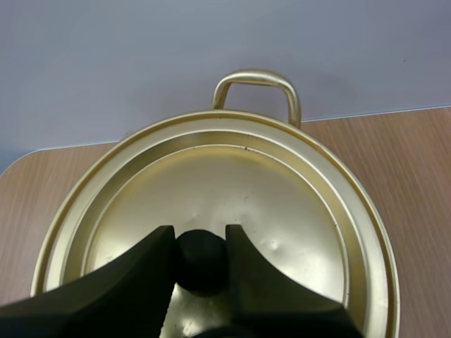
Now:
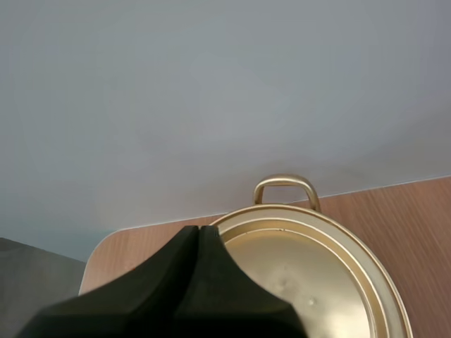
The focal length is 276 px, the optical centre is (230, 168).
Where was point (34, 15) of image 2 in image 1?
out of view
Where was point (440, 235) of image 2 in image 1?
[421, 173]
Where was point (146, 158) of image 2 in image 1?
[43, 25]
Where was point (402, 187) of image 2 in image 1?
[386, 117]
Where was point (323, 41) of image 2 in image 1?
out of view
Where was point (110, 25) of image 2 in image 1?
out of view
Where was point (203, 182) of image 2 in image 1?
[138, 83]
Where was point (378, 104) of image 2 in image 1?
out of view
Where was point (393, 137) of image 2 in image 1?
[398, 34]
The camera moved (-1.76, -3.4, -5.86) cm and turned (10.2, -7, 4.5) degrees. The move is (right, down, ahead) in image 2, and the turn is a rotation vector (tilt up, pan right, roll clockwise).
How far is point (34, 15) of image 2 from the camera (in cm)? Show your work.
Match in image 1: out of view, so can't triangulate
Depth ≈ 12.7 cm
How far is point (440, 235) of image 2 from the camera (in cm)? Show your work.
Match in image 1: (421, 173)
Lens distortion: small
Without the rotation = (421, 173) rotated by (-10.2, 7, -4.5) degrees = (481, 208)
Parallax in x = 481 - 440 = 41 px
Pixels from centre = 481 - 230 = 251 px
Depth = (focal length × move right - pixels from centre × move ahead) / parallax = (276 × (-1.76) - 251 × (-5.86)) / 41 = (-485.76 - (-1470.86)) / 41 = 985.1 / 41 = 24.0 cm
